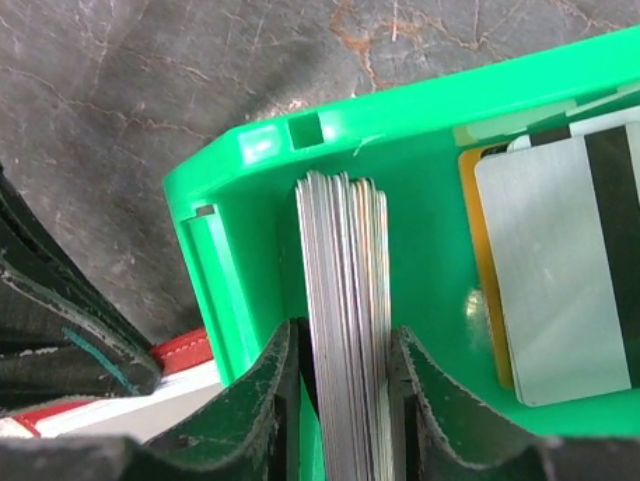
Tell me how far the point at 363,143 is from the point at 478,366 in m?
0.11

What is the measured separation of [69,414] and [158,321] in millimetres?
45

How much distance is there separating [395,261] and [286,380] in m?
0.10

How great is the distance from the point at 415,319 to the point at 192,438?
13.2 centimetres

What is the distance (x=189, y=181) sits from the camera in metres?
0.15

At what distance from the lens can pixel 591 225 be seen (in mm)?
184

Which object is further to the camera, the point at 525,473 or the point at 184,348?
the point at 184,348

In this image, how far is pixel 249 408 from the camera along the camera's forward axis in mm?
90

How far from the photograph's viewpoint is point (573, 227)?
0.608 feet

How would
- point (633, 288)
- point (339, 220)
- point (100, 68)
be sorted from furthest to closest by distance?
point (100, 68), point (633, 288), point (339, 220)

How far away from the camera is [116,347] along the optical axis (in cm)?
17.2

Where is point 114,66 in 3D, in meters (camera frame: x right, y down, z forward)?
(-0.074, -0.063, 0.207)

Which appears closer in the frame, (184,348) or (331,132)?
(331,132)

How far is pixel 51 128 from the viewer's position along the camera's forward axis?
0.21 meters

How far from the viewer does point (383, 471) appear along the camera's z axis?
14.0 cm

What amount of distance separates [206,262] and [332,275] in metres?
0.04

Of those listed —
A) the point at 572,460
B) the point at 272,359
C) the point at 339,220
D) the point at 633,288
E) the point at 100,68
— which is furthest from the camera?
the point at 100,68

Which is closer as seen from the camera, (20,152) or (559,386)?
(559,386)

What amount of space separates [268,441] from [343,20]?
15.5 cm

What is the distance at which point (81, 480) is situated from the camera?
0.03m

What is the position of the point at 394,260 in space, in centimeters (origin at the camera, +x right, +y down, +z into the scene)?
(2.7, 0.7, 19.6)

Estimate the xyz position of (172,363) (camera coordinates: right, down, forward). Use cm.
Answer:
(-5.0, 4.3, 19.0)

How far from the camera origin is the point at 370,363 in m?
0.14
